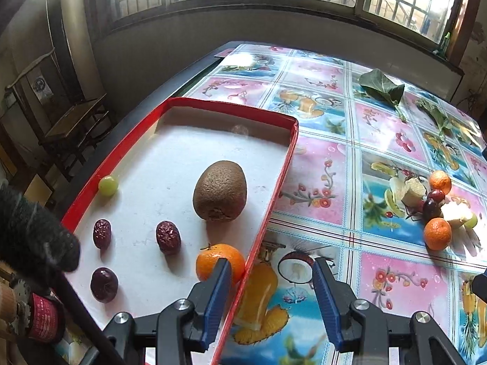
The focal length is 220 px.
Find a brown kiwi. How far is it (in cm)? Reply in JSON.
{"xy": [220, 190], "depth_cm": 16.7}
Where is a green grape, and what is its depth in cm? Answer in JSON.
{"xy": [108, 185], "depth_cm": 18.8}
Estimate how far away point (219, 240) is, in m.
0.185
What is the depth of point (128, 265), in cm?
16.2
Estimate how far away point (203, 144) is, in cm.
25.2
